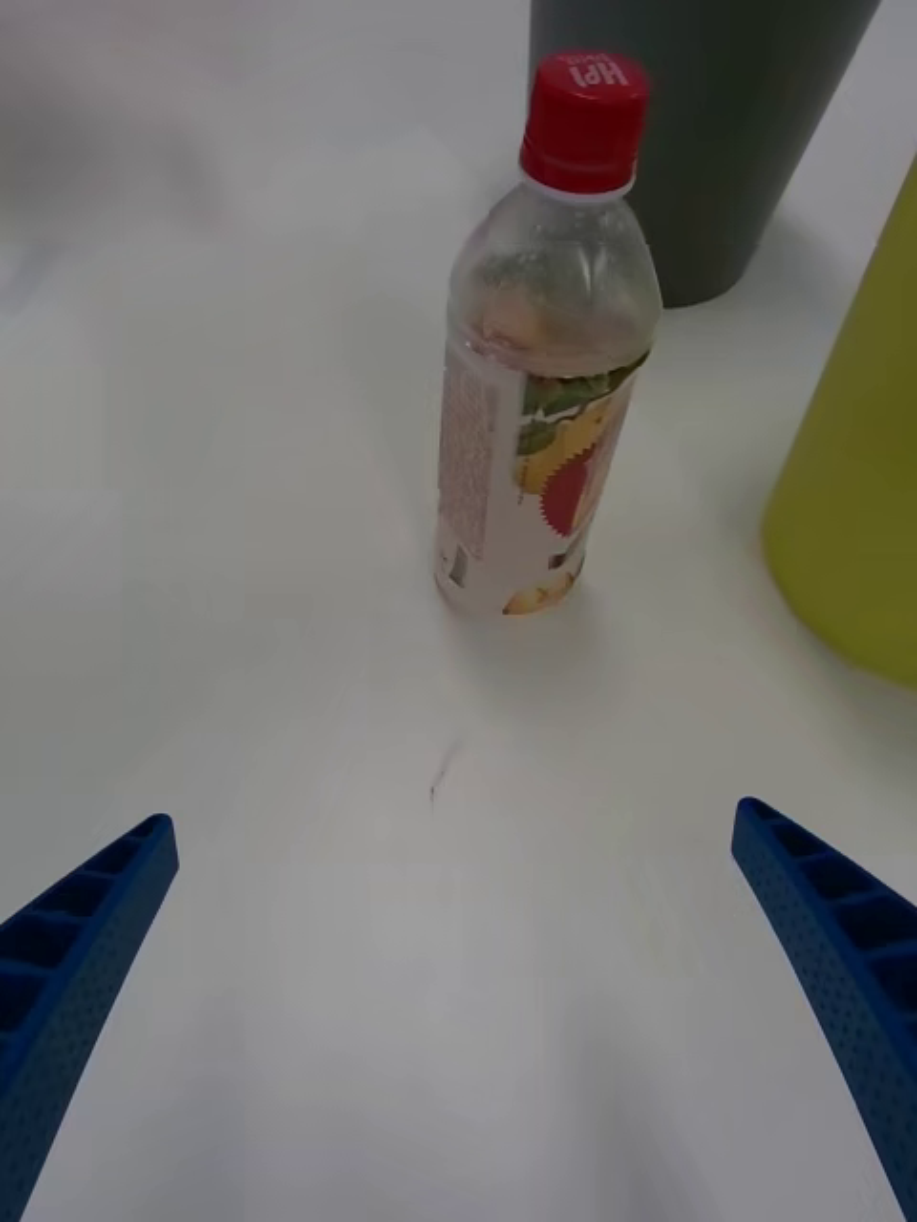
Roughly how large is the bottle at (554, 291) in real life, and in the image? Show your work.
Real size: about 19.8 cm
Endpoints: (536, 609), (569, 54)
Apparent size = sqrt((569 - 536)^2 + (609 - 54)^2) = 556 px
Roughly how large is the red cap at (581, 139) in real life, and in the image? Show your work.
Real size: about 3.5 cm
Endpoints: (571, 191), (598, 52)
Apparent size = sqrt((598 - 571)^2 + (191 - 52)^2) = 142 px
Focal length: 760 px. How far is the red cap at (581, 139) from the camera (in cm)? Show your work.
Depth = focal length * real size / apparent size = 760 * 3.5 / 142 = 18.7 cm
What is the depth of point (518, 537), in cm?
28.8
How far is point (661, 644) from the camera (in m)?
0.339
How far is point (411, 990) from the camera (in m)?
0.250
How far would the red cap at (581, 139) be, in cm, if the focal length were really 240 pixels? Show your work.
Depth = focal length * real size / apparent size = 240 * 3.5 / 142 = 5.9 cm
